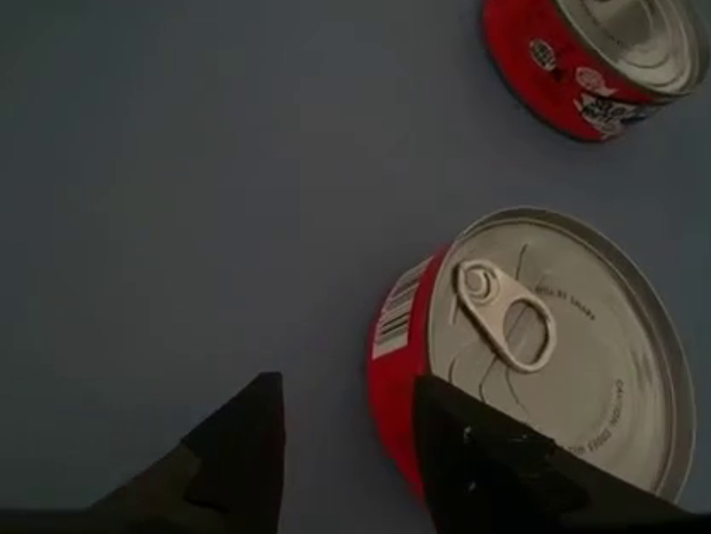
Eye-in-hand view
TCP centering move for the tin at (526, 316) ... 4.6 centimetres to the right; 0.6 centimetres up
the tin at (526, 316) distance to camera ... 13.9 centimetres
